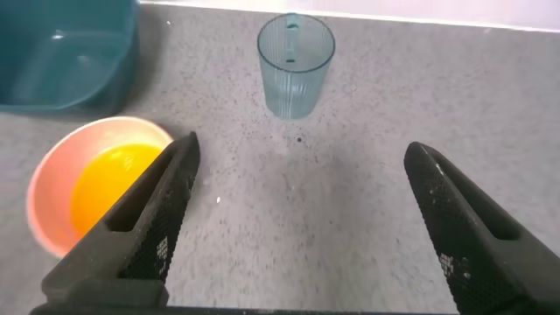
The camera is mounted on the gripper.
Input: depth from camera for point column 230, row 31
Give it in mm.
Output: 454 mm.
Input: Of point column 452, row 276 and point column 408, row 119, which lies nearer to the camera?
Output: Point column 452, row 276.
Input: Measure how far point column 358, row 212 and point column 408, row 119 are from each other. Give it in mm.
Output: 155 mm.
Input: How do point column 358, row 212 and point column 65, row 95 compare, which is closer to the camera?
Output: Point column 358, row 212.
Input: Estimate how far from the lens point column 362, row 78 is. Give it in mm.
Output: 420 mm.
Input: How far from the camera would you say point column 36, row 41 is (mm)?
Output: 417 mm.
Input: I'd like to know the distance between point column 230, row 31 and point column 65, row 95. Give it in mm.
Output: 260 mm.
